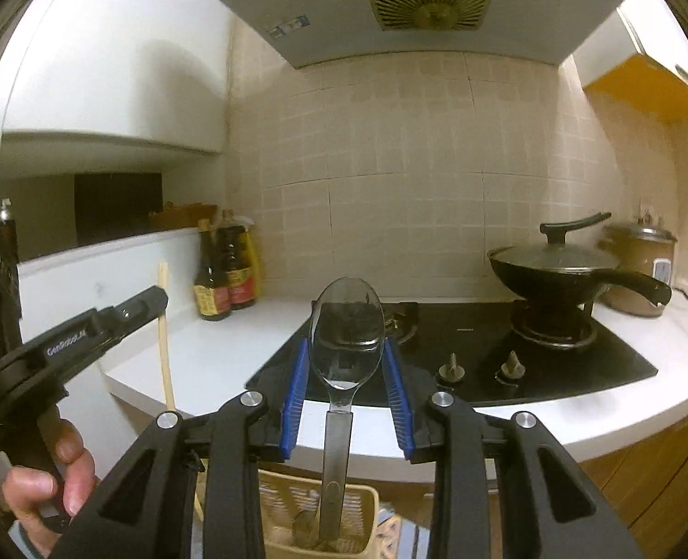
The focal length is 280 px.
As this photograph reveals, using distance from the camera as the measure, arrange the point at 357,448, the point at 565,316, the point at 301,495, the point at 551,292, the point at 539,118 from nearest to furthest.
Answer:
the point at 301,495 < the point at 357,448 < the point at 551,292 < the point at 565,316 < the point at 539,118

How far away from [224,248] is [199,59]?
0.652 metres

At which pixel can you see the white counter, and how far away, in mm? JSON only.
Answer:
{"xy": [211, 361], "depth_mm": 494}

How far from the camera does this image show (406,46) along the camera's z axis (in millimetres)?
621

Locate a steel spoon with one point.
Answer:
(346, 329)

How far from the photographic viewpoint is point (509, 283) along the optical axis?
500 millimetres

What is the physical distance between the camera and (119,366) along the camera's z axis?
0.442 metres

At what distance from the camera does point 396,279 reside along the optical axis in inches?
32.66

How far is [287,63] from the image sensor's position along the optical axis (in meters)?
0.731

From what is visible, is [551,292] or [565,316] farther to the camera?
[565,316]

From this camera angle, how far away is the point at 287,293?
0.924m

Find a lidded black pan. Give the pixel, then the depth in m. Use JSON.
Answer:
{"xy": [564, 269], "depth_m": 0.359}

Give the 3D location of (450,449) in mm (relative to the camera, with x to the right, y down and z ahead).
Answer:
(27, 44, 60)

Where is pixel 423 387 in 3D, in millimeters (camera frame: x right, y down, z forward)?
(27, 36, 88)

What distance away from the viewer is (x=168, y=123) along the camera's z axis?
574 millimetres

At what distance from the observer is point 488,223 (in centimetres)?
72.4

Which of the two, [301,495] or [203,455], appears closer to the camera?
[203,455]

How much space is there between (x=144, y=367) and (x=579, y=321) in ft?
2.922

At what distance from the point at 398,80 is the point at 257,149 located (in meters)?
0.502

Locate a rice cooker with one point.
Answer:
(636,252)

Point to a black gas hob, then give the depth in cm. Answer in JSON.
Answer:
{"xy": [463, 347], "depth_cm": 47.5}

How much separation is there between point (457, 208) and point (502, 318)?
0.337 metres
